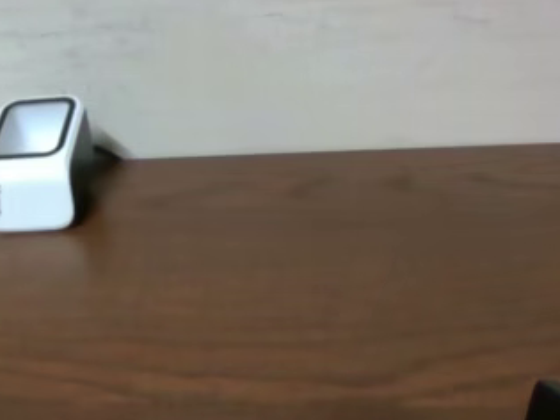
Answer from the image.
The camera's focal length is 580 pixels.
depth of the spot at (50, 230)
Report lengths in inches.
19.0 inches
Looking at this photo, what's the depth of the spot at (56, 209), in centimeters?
47.1 centimeters
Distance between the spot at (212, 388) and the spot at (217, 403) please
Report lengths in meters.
0.011 meters
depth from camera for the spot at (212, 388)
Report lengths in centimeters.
31.9 centimeters
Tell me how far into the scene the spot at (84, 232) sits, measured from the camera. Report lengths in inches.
18.9 inches
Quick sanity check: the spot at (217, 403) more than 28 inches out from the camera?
Nope
